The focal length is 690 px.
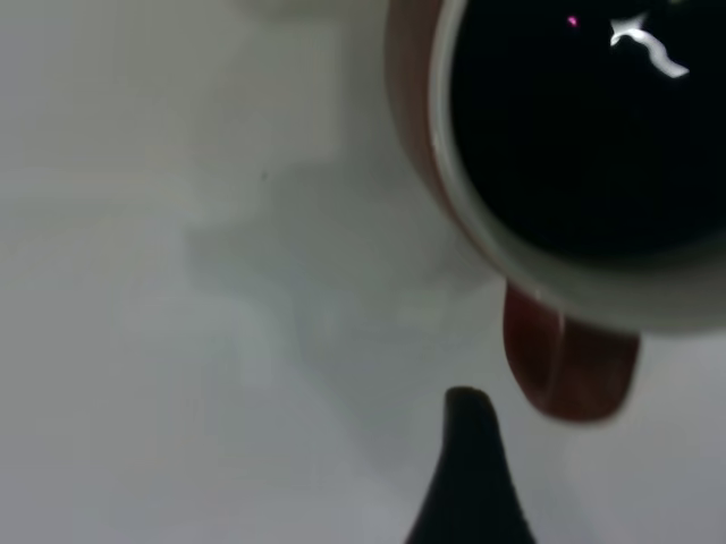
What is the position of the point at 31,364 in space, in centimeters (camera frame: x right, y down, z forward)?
(-11.4, 2.8, 23.5)

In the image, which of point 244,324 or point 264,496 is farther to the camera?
point 264,496

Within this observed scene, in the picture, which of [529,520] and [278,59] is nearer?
[278,59]

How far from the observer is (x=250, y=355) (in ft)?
0.758

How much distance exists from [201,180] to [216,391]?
0.073 metres

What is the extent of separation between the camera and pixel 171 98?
201 millimetres

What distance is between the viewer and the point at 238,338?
9.01 inches

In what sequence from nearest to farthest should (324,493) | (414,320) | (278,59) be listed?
(278,59), (414,320), (324,493)

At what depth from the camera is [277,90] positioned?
19.9cm

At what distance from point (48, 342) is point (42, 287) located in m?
0.020

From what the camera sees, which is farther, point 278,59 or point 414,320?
point 414,320

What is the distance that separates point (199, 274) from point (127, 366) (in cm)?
4.3

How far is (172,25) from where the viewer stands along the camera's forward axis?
0.634ft

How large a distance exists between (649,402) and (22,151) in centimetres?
21.2

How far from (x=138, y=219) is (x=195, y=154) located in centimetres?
2.8

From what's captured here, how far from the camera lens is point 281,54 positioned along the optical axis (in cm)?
19.5

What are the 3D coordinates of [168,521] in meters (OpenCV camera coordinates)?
(-0.075, 0.089, 0.258)

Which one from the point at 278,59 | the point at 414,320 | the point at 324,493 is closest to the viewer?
the point at 278,59

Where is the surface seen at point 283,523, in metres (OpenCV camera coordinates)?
(-0.032, 0.089, 0.257)

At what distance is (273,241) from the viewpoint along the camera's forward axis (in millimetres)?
216

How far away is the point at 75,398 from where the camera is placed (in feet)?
0.786

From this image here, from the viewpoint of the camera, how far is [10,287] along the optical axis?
0.738 ft

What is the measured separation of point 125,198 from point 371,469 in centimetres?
12.3
